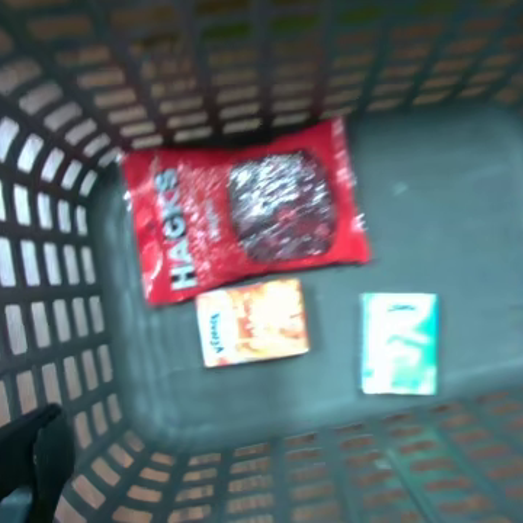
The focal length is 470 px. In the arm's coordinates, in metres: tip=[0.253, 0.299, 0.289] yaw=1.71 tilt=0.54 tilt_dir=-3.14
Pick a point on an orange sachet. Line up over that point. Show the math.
Orange sachet: at (253, 323)
Spot straight below the gripper: (278, 334)
Offset right in the picture ≈ -0.018 m
Offset up in the picture ≈ 0.009 m
Picture right, in the arm's axes = (cos(yaw), sin(yaw)) = (cos(1.71), sin(1.71)) = (-0.139, 0.990)
Picture up, in the arm's axes = (-sin(yaw), cos(yaw)) = (-0.990, -0.139)
Move = offset right × picture right + offset up × picture up = -0.018 × (-0.139, 0.990) + 0.009 × (-0.990, -0.139) = (-0.006, -0.019) m
Target = tip + move = (0.253, 0.299) + (-0.006, -0.019) = (0.247, 0.280) m
Distance to move = √((-0.006)² + (-0.019)²) = 0.01992 m
Lined up before moving (within 0.02 m)? 0.01992 < 0.02, so yes
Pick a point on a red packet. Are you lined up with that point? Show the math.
Red packet: at (243, 211)
Spot straight below the gripper: (278, 334)
Offset right in the picture ≈ -0.026 m
Offset up in the picture ≈ 0.087 m
Picture right, in the arm's axes = (cos(yaw), sin(yaw)) = (cos(1.71), sin(1.71)) = (-0.139, 0.990)
Picture up, in the arm's axes = (-sin(yaw), cos(yaw)) = (-0.990, -0.139)
Move = offset right × picture right + offset up × picture up = -0.026 × (-0.139, 0.990) + 0.087 × (-0.990, -0.139) = (-0.083, -0.038) m
Target = tip + move = (0.253, 0.299) + (-0.083, -0.038) = (0.170, 0.261) m
Distance to move = √((-0.083)² + (-0.038)²) = 0.091 m
Lined up (within 0.02 m)? 0.091 ≥ 0.02, so no
